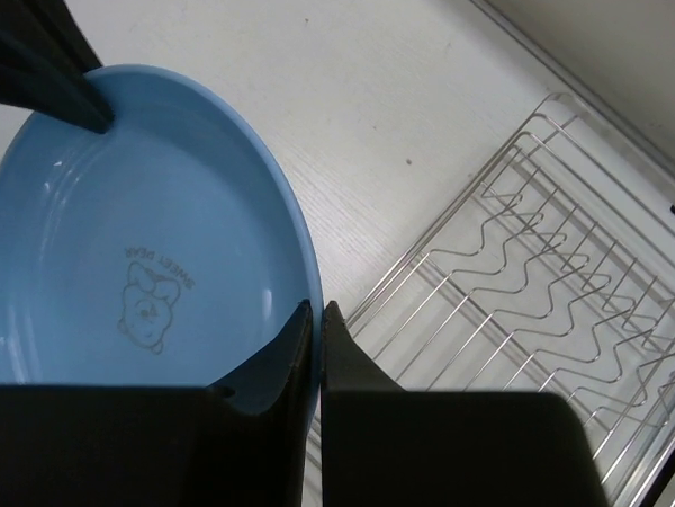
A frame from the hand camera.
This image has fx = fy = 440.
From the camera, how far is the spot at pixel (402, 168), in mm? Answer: 497
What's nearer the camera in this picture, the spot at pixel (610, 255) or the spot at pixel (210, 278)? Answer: spot at pixel (210, 278)
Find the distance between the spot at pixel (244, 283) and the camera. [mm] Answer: 180
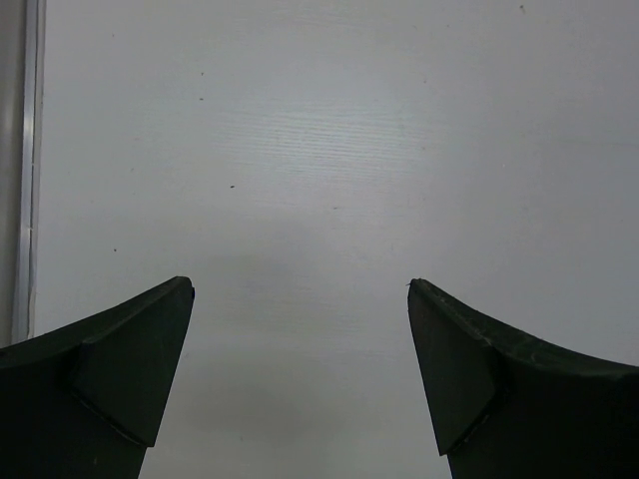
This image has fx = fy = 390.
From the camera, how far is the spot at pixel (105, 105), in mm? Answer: 397
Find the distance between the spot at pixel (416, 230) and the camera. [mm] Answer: 422
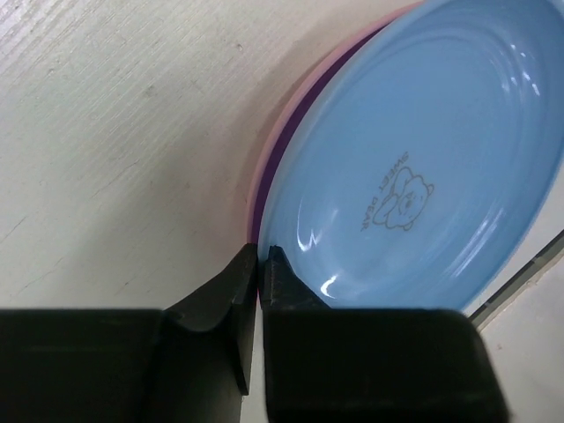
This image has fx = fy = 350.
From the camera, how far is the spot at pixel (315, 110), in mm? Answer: 140
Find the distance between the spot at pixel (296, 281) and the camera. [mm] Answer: 101
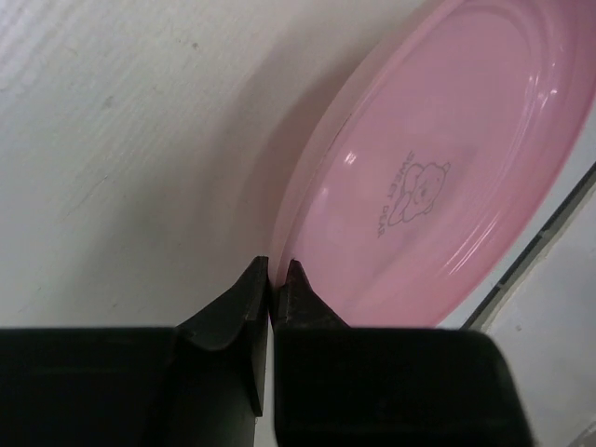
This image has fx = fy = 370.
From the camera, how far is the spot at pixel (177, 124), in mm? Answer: 155
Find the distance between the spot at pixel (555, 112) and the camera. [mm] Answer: 192
